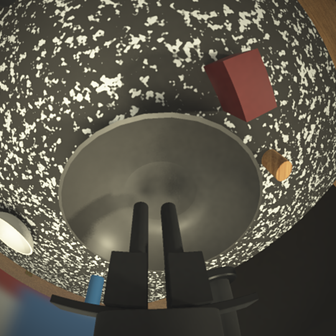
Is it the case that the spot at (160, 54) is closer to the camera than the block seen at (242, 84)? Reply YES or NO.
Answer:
NO
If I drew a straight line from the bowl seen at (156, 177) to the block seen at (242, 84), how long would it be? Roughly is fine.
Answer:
4 inches
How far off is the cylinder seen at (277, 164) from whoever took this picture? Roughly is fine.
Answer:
6 inches
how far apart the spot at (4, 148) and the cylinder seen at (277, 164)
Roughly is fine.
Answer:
12 inches
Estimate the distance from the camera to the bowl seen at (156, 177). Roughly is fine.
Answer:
6 inches
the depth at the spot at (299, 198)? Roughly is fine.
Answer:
8 inches
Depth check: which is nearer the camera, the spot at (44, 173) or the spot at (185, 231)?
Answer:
the spot at (44, 173)
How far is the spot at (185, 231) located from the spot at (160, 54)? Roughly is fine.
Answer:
8 inches
